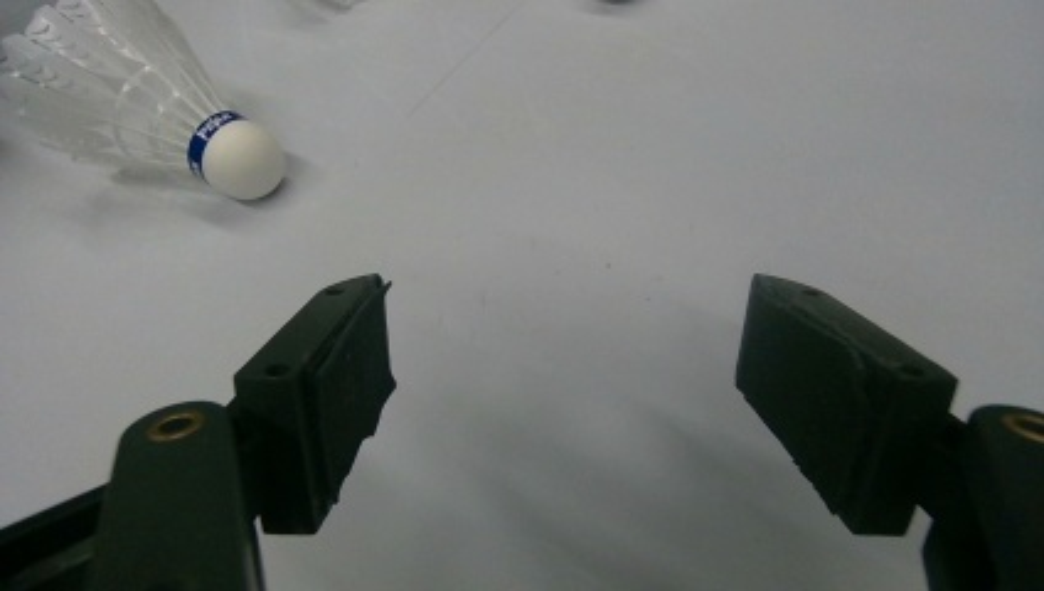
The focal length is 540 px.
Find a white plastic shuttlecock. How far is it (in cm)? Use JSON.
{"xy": [107, 87], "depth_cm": 16.7}
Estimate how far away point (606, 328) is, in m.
0.14
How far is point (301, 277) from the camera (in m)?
0.16
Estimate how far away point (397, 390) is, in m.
0.13
